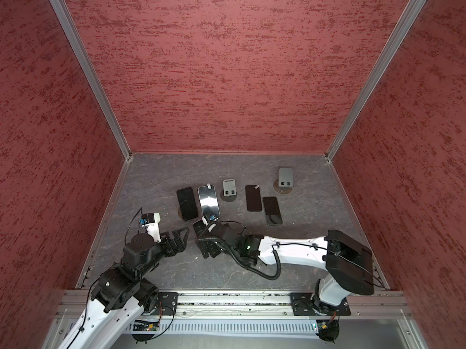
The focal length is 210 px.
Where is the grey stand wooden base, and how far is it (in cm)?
(283, 185), 102.7 cm
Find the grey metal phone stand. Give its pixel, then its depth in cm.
(229, 193), 100.5 cm
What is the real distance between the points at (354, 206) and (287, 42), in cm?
82.4
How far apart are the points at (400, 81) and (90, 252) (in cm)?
142.1
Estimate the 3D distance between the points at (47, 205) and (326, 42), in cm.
114.5
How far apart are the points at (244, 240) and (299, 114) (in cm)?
72.6
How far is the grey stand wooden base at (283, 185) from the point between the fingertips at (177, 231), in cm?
55.9
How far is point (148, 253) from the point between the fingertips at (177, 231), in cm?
19.9
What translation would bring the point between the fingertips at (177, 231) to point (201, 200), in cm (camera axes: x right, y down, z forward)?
6.9, -9.0, 16.9
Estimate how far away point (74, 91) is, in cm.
81.7
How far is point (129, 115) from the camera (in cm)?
106.6
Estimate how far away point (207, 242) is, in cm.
71.7
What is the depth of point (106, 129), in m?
1.060
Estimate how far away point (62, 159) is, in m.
0.752
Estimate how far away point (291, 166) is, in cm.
118.2
